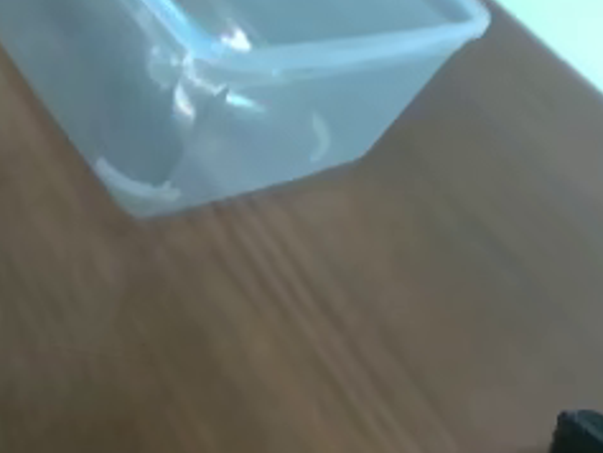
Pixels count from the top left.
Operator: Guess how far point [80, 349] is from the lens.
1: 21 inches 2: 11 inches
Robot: 2: 11 inches
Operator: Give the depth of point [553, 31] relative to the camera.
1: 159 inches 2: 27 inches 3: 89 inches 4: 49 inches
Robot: 2: 27 inches
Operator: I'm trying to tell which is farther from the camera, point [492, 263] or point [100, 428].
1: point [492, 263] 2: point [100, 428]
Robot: 1: point [492, 263]
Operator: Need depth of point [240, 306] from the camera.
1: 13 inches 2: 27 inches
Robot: 1: 13 inches
